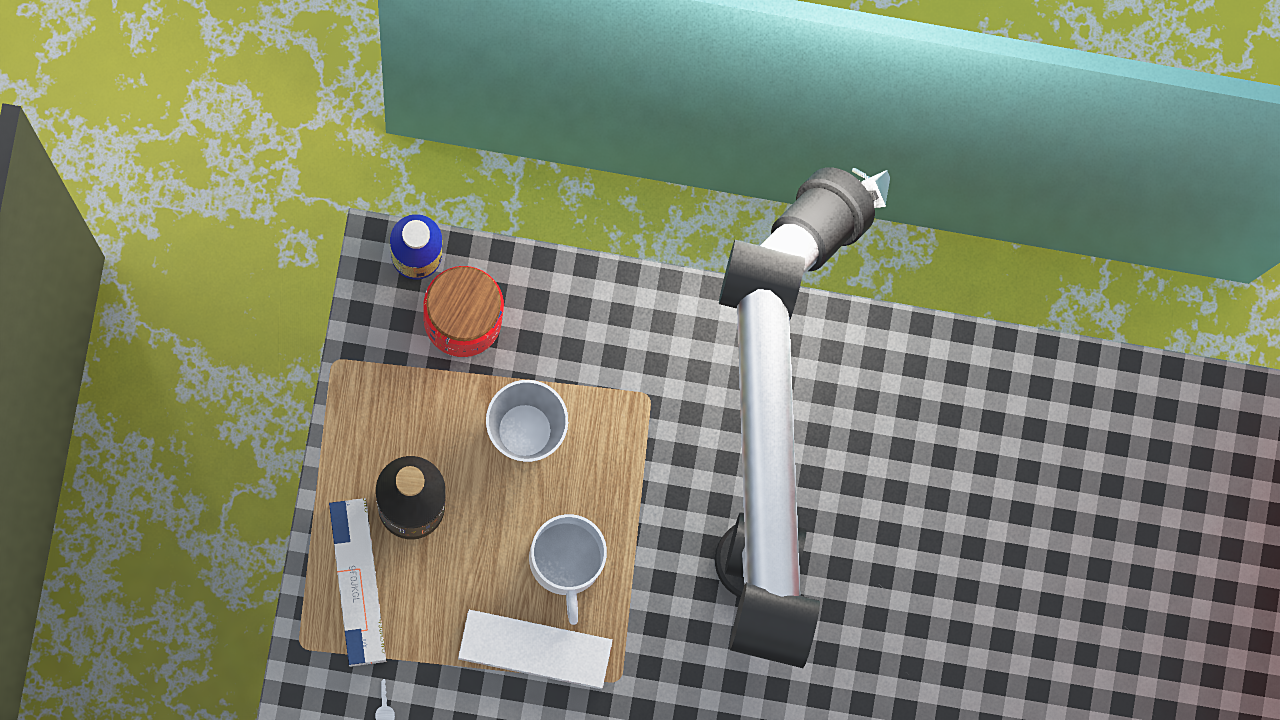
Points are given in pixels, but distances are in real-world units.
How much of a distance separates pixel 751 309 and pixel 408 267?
0.51 meters

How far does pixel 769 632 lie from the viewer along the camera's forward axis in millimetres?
3579

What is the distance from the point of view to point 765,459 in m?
3.65

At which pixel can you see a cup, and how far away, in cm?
(527, 420), 412.8 cm

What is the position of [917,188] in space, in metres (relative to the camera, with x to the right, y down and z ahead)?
(0.364, -0.225, 4.756)

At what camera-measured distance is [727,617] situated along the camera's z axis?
13.505ft

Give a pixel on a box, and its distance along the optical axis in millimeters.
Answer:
[357, 582], 4058 millimeters

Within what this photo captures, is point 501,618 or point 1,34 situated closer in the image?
point 501,618

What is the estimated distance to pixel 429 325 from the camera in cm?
403.3

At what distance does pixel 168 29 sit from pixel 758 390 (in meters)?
1.59

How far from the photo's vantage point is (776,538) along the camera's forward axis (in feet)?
11.88

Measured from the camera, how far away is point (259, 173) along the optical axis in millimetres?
4970

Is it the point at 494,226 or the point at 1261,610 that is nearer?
the point at 1261,610

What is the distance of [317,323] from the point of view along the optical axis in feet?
16.23

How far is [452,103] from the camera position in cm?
471.1

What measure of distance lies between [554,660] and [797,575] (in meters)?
0.53

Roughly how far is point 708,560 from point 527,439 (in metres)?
0.25

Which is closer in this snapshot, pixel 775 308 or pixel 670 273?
pixel 775 308

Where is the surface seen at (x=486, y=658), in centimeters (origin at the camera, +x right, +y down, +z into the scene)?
(-17.2, 33.5, 406.1)
